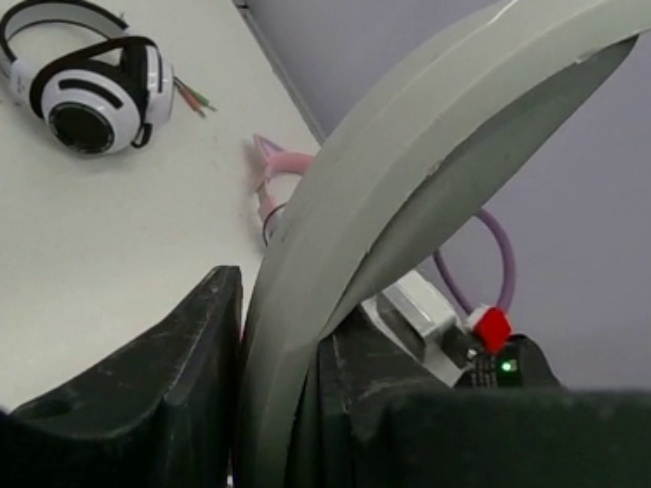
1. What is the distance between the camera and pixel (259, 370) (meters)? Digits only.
0.108
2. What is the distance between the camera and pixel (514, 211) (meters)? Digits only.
0.857
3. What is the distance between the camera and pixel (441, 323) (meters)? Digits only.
0.359
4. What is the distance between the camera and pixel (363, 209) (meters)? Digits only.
0.099
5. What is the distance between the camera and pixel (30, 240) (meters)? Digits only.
0.623
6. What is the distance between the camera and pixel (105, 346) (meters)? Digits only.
0.618
